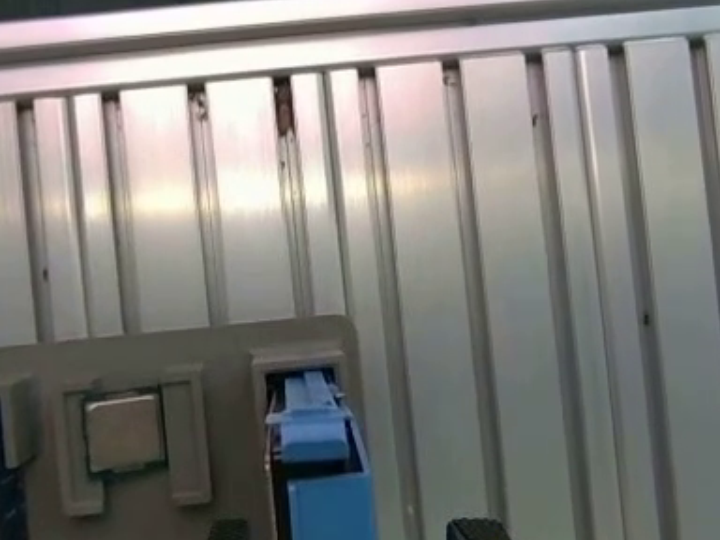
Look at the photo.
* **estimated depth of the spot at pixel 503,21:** 36.1 centimetres
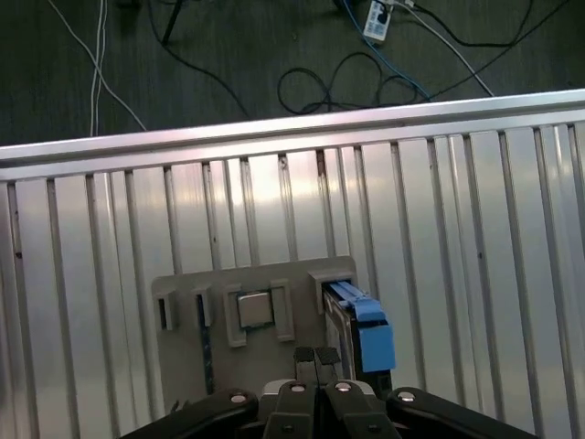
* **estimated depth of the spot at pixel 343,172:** 38.2 centimetres
